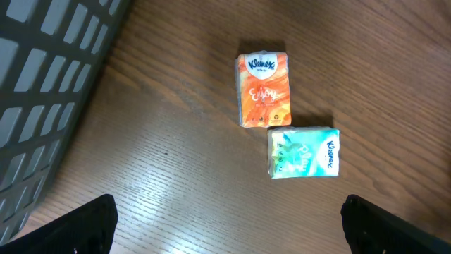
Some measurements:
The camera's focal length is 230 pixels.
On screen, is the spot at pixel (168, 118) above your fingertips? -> yep
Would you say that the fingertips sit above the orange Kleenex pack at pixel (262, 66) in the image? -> nope
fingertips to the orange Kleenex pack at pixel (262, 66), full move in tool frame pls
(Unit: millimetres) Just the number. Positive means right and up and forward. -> (+36, +26, +162)
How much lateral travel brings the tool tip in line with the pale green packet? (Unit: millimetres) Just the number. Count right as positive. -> +79
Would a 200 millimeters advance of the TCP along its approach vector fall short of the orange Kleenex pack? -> nope
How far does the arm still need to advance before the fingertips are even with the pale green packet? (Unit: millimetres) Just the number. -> 133
